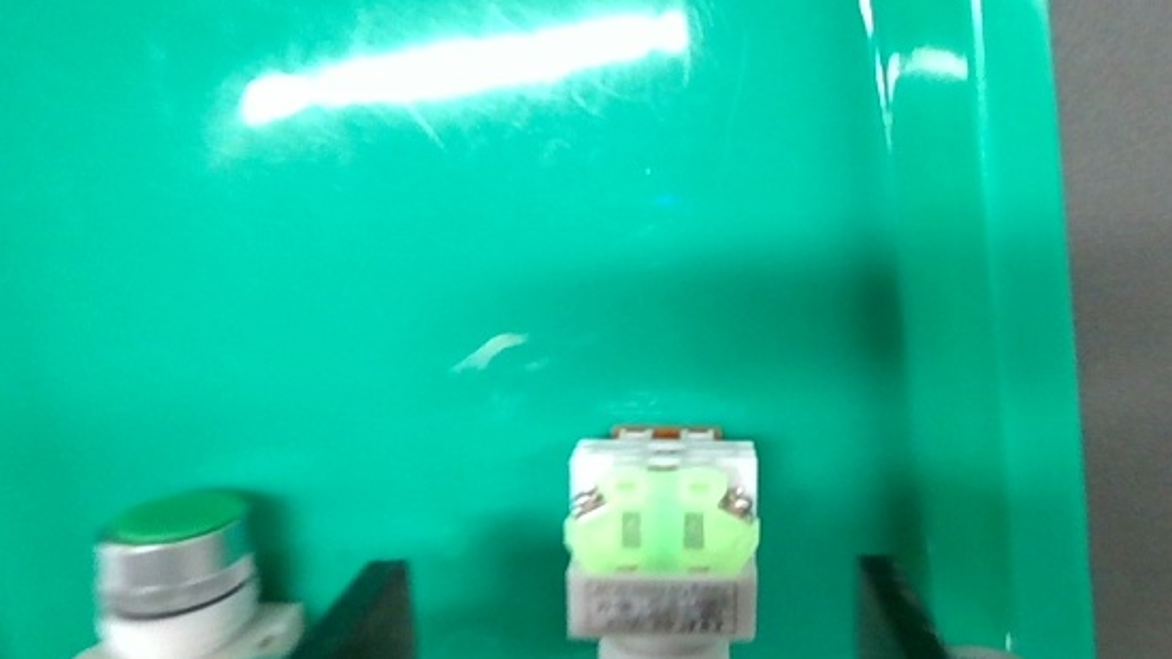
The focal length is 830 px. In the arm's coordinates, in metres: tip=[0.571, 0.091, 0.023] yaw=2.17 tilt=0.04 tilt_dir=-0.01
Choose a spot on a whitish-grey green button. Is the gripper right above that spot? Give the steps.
Whitish-grey green button: pixel (663, 579)
Going straight down, the gripper lands at: (636, 617)
Error right in the image ≈ 0.005 m
Error up in the image ≈ 0.010 m
Image right, in the arm's axes = (cos(yaw), sin(yaw)) = (cos(2.17), sin(2.17)) = (-0.564, 0.826)
Image up, in the arm's axes = (-sin(yaw), cos(yaw)) = (-0.826, -0.564)
Move = error right * image right + error up * image up = 0.005 * (-0.564, 0.826) + 0.010 * (-0.826, -0.564) = (-0.011, -0.002) m
Target = tip + move = (0.571, 0.091) + (-0.011, -0.002) = (0.560, 0.089) m
Length of the move = sqrt((-0.011)^2 + (-0.002)^2) = 0.011 m
Lined up (within 0.02 m)? 0.011 < 0.02, so yes
